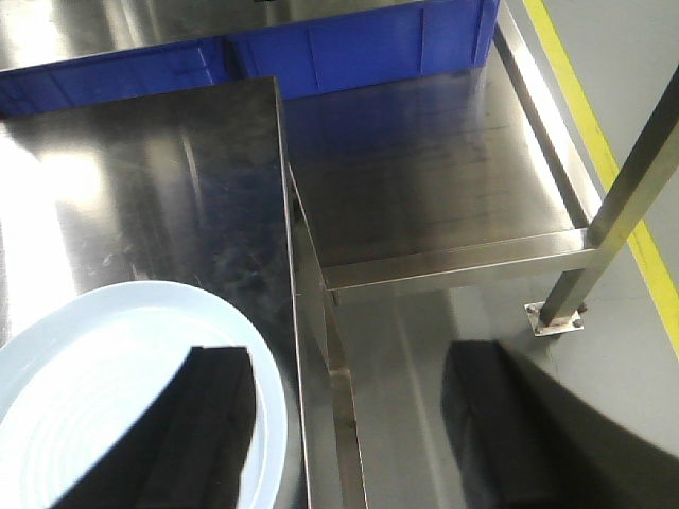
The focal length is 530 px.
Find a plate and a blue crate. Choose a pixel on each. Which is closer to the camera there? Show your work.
Plate: pixel (83, 371), depth: about 29.9 cm
Blue crate: pixel (416, 39), depth: about 92.6 cm
Depths: 29.9 < 92.6
Closer to the camera: plate
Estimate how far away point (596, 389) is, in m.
1.019
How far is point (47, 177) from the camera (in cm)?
39.2
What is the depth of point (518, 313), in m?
1.115
